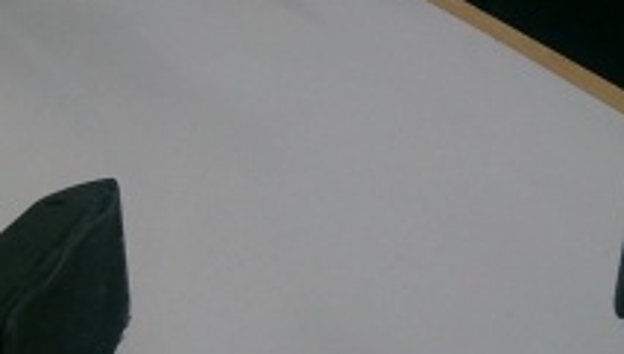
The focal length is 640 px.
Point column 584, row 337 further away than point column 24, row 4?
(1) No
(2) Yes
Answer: 1
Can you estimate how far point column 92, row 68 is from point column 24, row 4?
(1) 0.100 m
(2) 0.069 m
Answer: 2
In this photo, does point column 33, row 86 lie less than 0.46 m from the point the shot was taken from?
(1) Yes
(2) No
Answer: 1
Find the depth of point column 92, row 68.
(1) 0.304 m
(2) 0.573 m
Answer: 1
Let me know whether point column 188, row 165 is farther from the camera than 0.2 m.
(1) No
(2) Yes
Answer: 2
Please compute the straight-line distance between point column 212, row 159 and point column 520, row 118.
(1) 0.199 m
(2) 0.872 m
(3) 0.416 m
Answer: 1
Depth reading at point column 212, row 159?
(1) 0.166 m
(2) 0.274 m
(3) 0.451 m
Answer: 2
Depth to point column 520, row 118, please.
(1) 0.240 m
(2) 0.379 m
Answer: 2
